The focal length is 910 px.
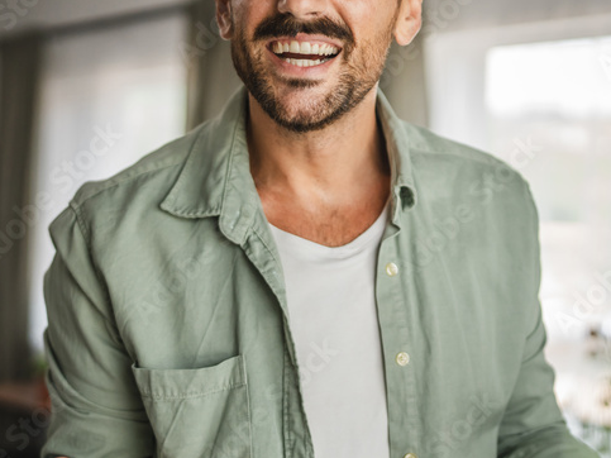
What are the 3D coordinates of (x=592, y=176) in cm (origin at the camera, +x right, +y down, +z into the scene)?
(94, -17, 296)

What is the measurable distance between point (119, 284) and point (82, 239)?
0.25ft

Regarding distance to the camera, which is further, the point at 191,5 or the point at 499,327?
the point at 191,5

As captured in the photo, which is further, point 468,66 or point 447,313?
point 468,66

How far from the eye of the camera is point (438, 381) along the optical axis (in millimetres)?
1091

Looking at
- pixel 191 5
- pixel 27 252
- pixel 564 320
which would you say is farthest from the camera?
pixel 27 252

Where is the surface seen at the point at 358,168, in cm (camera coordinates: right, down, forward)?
(7, -8, 120)

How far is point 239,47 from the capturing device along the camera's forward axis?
1093 millimetres

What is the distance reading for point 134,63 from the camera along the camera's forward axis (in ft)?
15.2

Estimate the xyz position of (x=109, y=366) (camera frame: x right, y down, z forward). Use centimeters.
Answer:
(-24, 17, 111)

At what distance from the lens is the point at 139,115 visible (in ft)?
15.3

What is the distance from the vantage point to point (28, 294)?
526 centimetres

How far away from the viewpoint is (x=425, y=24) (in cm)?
325

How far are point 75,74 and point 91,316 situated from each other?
162 inches

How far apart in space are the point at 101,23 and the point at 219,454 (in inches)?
156

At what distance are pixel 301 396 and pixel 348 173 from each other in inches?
11.8

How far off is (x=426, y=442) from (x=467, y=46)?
8.12ft

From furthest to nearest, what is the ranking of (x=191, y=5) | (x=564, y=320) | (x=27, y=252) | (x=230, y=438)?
(x=27, y=252) → (x=191, y=5) → (x=564, y=320) → (x=230, y=438)

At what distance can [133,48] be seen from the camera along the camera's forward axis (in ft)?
15.1

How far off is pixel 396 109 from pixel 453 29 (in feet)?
1.15

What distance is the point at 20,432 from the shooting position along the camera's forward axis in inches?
198

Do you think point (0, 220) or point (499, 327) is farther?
point (0, 220)

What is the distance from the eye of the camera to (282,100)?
42.4 inches
